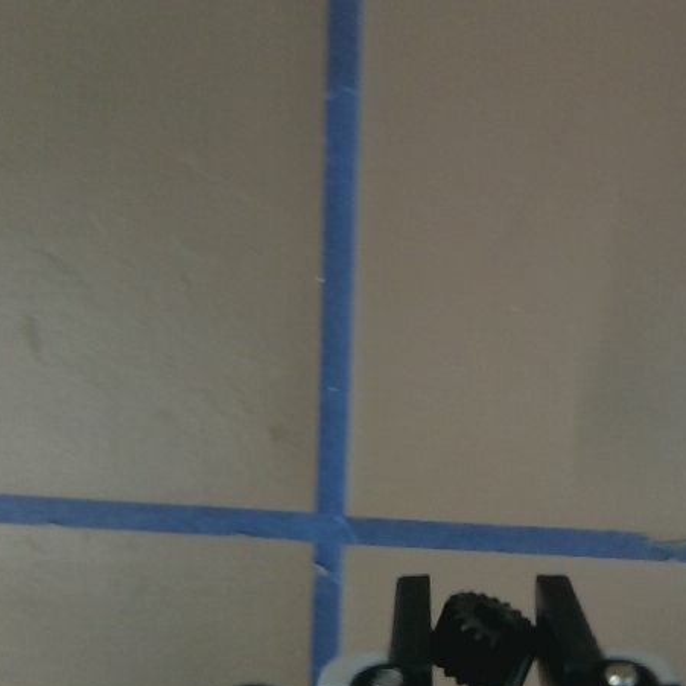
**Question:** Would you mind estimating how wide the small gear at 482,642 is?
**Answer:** About 2 cm across.

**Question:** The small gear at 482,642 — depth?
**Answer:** About 13 cm.

